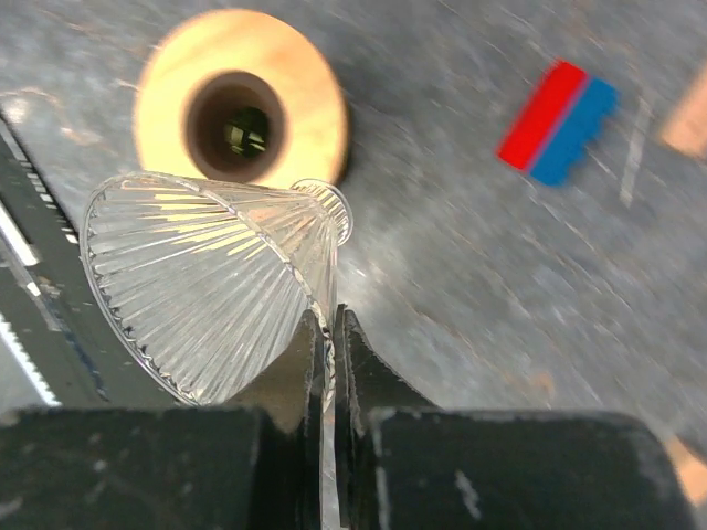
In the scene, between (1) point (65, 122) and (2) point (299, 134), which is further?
(1) point (65, 122)

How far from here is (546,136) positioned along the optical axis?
0.28 meters

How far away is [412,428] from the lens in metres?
0.03

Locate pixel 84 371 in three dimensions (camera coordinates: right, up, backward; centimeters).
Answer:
(-24.3, -9.6, -42.1)

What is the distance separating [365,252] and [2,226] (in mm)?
326

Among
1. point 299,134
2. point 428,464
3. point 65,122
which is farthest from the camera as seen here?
point 65,122

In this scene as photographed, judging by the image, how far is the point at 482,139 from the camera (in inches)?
12.63

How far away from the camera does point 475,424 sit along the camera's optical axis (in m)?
0.03

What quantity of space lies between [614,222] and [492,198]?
79mm

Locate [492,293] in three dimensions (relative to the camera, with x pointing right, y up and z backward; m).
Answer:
(0.097, -0.020, -0.339)

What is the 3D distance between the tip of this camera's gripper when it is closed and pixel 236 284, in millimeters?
57

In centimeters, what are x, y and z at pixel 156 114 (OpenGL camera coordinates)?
(-11.0, 8.4, -26.1)

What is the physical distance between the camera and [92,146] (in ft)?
1.24

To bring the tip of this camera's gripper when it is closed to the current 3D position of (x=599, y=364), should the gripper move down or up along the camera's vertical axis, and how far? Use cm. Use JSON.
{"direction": "down", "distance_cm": 5.2}

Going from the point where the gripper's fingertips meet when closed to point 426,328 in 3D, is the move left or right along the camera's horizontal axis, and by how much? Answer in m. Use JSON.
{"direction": "right", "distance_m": 0.061}

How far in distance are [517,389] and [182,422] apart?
13.81 inches

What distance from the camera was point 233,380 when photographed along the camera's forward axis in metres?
0.18

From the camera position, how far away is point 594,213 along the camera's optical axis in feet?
1.04

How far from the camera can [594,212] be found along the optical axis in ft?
1.04

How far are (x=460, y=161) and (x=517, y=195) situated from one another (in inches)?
1.76

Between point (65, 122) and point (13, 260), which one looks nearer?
point (65, 122)

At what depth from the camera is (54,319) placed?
16.41 inches

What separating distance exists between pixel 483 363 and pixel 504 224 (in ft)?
0.34

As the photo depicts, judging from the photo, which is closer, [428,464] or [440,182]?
[428,464]

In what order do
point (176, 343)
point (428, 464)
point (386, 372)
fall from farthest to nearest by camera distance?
1. point (176, 343)
2. point (386, 372)
3. point (428, 464)

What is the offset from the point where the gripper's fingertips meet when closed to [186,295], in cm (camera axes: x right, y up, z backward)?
(-5.7, 0.6, -3.0)

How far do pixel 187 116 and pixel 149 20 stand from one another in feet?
0.49
